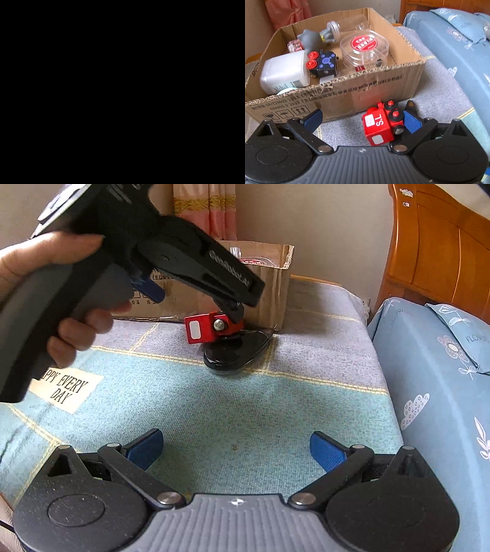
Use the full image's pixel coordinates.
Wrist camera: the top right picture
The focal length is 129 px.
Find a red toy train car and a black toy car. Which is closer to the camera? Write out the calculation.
Red toy train car: at (379, 125), depth ≈ 13.9 cm
Black toy car: at (325, 65), depth ≈ 19.6 cm
Depths: 13.9 < 19.6
Closer: red toy train car
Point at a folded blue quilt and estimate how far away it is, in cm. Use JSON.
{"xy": [459, 60], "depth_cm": 45.6}
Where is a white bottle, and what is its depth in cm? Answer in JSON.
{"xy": [284, 71], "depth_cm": 17.4}
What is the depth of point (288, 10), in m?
0.521
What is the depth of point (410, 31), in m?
0.364
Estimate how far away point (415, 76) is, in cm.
15.6
